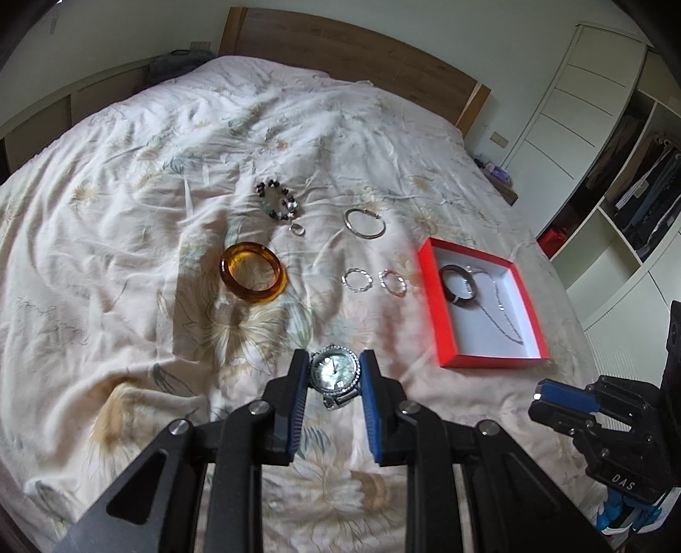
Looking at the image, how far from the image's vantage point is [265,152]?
0.492m

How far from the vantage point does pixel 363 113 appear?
3.160ft

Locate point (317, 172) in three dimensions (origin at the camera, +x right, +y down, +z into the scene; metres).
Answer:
(-0.041, -0.193, 0.467)

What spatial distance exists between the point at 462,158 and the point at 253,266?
126.7 centimetres

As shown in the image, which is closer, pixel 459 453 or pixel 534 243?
pixel 459 453

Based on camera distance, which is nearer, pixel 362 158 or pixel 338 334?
pixel 338 334

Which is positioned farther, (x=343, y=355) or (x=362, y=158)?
(x=362, y=158)

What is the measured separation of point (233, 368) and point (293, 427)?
17.6cm

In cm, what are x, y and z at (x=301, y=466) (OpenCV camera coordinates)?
(-2.9, 14.4, 16.5)

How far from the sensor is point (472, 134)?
1713 millimetres

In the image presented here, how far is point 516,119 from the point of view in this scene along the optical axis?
60.34 inches

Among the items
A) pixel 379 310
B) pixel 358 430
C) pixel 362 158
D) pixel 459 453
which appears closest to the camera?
pixel 459 453

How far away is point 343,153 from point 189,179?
376mm

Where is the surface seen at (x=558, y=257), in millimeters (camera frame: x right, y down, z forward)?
(1452, -145, 1335)

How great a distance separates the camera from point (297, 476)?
0.522 ft

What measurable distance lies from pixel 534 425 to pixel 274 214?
499 mm

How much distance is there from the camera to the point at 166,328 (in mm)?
198

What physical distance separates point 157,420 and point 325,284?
0.786ft

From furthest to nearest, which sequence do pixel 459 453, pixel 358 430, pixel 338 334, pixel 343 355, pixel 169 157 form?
pixel 169 157
pixel 338 334
pixel 358 430
pixel 343 355
pixel 459 453

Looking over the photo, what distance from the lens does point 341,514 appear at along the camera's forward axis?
0.145 meters

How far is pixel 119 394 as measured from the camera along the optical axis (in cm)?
13.4

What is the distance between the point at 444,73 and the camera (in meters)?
1.338

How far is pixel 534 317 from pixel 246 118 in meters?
0.776
